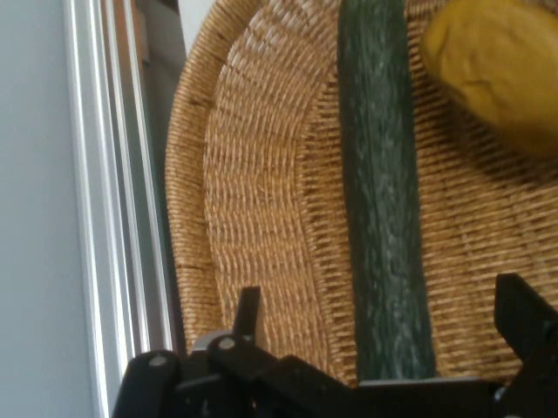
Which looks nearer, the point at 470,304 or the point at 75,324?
the point at 470,304

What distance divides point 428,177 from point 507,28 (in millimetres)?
84

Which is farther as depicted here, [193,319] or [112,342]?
[112,342]

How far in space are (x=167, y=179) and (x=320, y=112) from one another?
10.0 cm

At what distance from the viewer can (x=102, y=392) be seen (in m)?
0.482

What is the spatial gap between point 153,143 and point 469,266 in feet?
1.401

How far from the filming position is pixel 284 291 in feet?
0.993

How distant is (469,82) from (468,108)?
1.2 cm

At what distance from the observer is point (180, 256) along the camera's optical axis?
0.982 feet

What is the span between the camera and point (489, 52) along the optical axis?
23.0 centimetres

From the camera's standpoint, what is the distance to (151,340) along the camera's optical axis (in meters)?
0.494

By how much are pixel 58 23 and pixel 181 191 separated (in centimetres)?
43.1

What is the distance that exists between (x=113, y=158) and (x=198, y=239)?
0.288m

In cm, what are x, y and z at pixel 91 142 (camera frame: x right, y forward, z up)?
(-20.0, 56.5, 7.0)

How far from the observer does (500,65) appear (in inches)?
8.96

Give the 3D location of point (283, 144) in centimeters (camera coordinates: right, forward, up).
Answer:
(0.3, 32.6, 4.0)

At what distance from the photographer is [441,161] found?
280 mm

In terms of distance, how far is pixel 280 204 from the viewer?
318 millimetres

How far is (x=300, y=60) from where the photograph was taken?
1.061ft

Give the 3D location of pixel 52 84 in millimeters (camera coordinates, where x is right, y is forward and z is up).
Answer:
(-249, 585, 136)

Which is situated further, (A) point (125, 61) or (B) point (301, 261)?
(A) point (125, 61)
